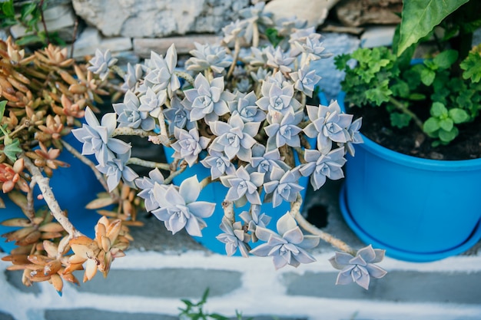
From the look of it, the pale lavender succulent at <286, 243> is 70.8 cm from the camera.
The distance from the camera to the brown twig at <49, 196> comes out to 78.5 cm.
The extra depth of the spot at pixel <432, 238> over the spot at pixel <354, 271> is 17.5 cm.
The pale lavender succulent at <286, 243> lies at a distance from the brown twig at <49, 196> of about 28.7 cm.
